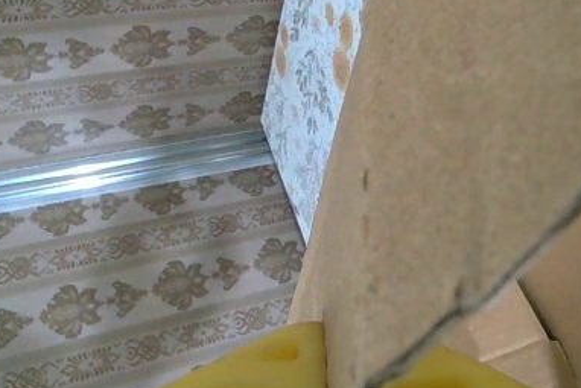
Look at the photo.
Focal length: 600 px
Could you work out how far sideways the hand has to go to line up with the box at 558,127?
2.0cm right, roughly.
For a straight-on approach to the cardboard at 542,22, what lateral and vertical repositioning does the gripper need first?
Jog 2.0cm right and 5.6cm up.
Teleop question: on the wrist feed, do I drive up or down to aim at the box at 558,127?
Nudge it up.
